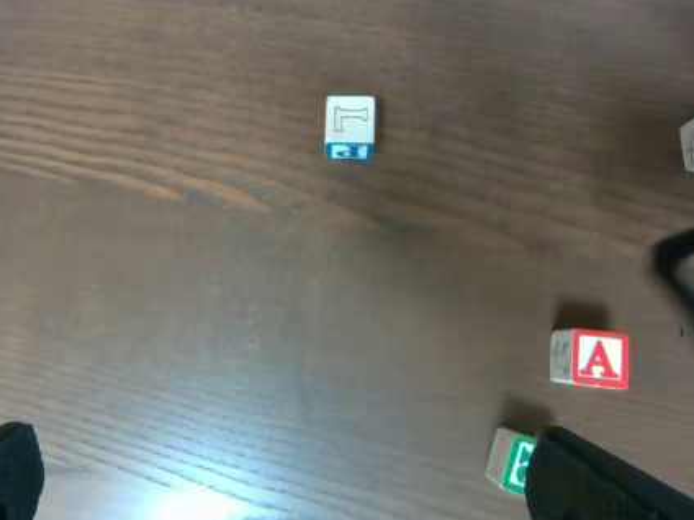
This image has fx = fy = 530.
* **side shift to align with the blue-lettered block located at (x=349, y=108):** 43 millimetres right.
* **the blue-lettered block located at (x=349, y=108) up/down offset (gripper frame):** 16 millimetres up.
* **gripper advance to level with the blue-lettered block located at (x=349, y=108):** 262 millimetres.
